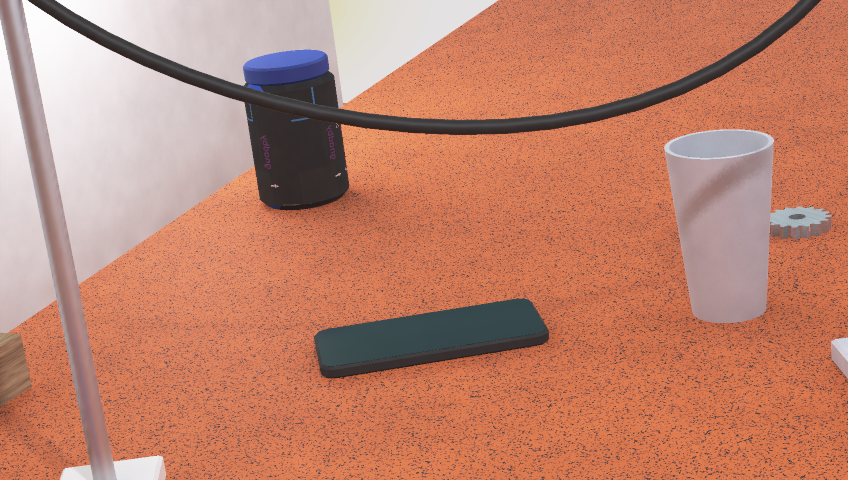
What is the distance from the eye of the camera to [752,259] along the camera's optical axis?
99.5 cm

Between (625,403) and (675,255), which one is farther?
(675,255)

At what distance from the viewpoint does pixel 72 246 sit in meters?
1.713

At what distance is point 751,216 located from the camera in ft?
3.227

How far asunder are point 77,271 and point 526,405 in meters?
0.908

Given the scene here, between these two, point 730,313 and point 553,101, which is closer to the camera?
point 730,313

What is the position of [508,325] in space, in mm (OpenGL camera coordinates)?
(54, -55, -1028)

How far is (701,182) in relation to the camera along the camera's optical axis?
97.6cm

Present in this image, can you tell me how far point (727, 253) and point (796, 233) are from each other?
171mm

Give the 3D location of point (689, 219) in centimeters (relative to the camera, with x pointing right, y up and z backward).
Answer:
(16.5, 1.3, -99.3)

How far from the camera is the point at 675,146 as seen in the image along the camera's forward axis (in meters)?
1.016

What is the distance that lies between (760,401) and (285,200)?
56.8cm

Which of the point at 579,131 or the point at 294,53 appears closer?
the point at 294,53

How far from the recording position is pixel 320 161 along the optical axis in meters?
1.350

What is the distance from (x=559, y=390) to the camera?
3.089 ft

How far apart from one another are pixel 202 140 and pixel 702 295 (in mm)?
1085

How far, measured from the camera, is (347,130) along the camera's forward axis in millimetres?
1612
